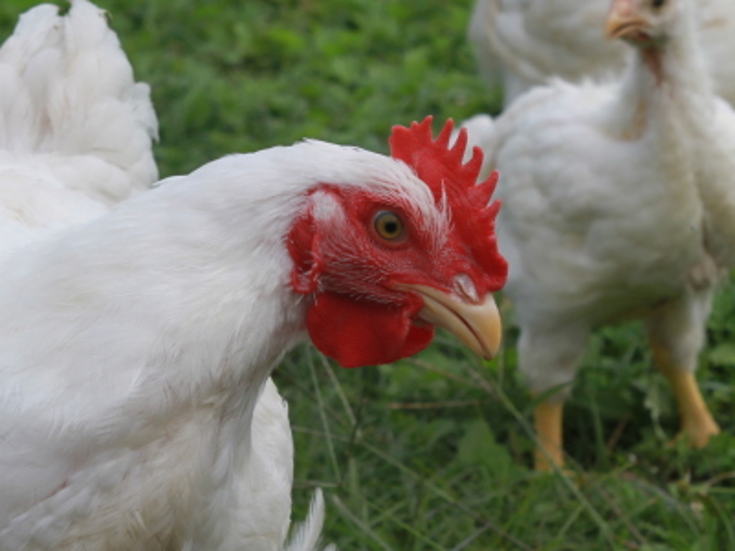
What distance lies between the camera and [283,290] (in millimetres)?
1996

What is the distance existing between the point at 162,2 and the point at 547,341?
98.3 inches

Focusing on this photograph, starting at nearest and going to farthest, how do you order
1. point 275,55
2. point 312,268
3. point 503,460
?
point 312,268 < point 503,460 < point 275,55

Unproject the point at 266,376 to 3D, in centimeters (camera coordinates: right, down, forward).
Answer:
(-13, 13, 212)

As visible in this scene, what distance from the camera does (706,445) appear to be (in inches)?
150

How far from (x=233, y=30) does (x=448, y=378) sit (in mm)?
2047

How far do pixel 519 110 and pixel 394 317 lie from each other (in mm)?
2006

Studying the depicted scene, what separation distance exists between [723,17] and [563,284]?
103 cm

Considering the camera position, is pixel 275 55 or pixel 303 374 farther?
pixel 275 55

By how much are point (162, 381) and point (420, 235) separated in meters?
0.37

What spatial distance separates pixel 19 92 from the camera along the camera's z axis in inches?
110

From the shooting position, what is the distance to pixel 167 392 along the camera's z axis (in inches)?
77.0

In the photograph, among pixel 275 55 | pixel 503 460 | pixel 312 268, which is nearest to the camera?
pixel 312 268

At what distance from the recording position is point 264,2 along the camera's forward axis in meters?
5.87

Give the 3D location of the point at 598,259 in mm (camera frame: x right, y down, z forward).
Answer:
(529, -37, 3590)

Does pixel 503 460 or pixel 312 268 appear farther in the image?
pixel 503 460

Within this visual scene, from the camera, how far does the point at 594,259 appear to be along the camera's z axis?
142 inches

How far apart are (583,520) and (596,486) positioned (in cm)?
13

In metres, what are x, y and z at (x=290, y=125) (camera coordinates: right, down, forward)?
(-0.24, -0.48, 5.05)

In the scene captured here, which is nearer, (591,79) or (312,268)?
(312,268)

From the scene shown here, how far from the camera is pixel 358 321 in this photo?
2061mm

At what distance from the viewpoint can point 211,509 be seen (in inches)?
84.4

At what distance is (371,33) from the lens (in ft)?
18.4
